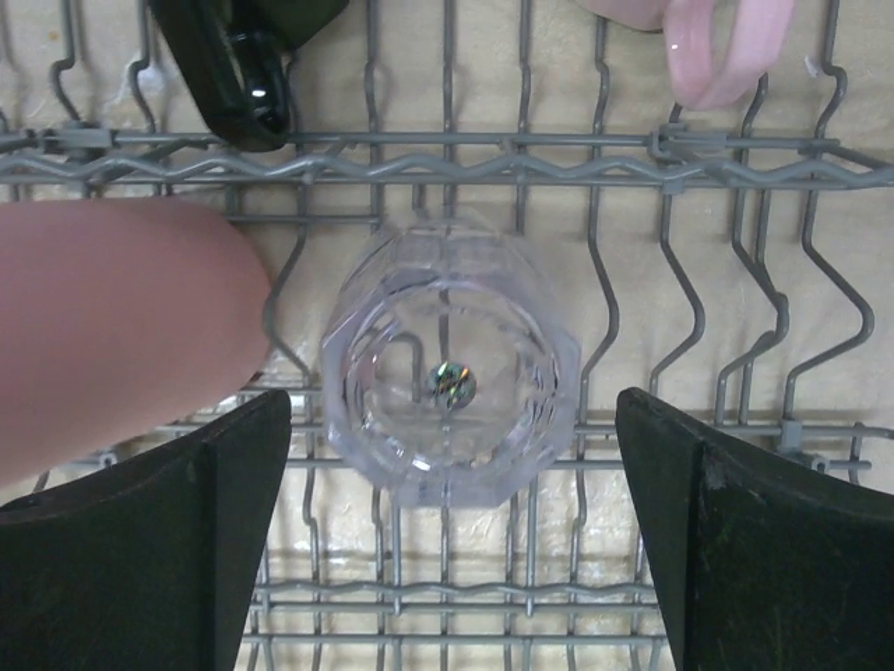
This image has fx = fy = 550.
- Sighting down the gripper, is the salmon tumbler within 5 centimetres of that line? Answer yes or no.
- no
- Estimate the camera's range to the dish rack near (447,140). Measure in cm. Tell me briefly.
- 21.3 centimetres, roughly.
